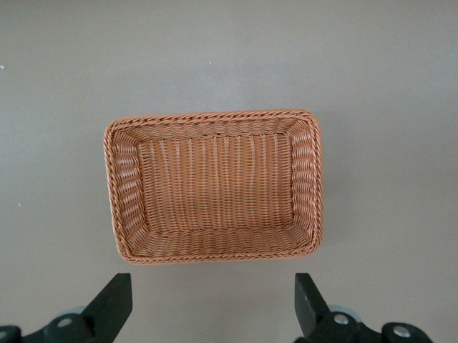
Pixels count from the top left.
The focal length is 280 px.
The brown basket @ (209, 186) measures 33.7 cm across.
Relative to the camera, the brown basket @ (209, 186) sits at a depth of 50.3 cm.
